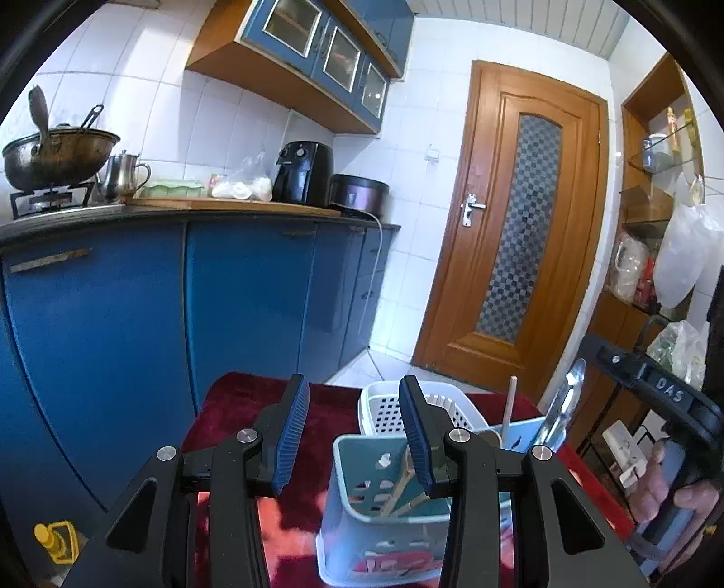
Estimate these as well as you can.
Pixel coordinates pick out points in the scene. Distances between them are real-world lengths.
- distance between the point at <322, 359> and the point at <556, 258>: 1294 millimeters
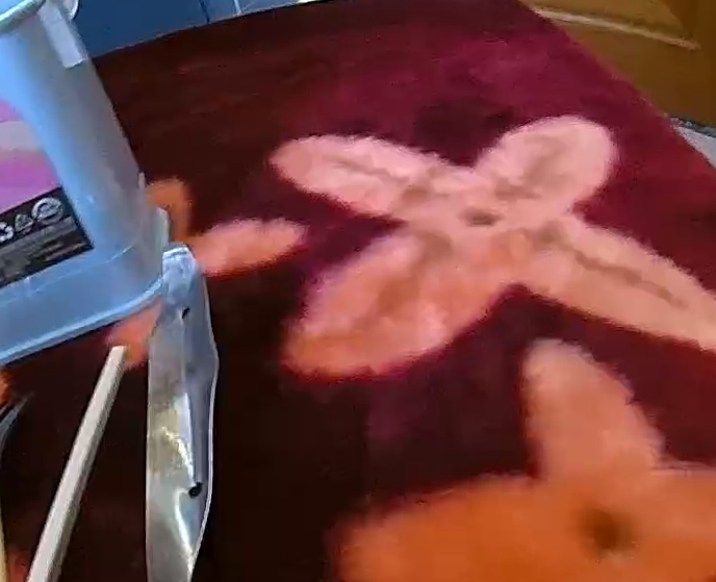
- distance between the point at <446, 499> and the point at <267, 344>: 70 millimeters
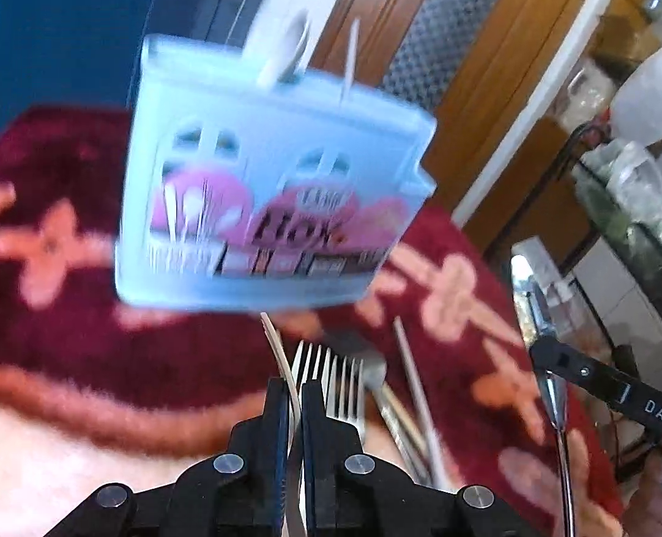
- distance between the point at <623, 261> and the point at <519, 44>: 1279 millimeters
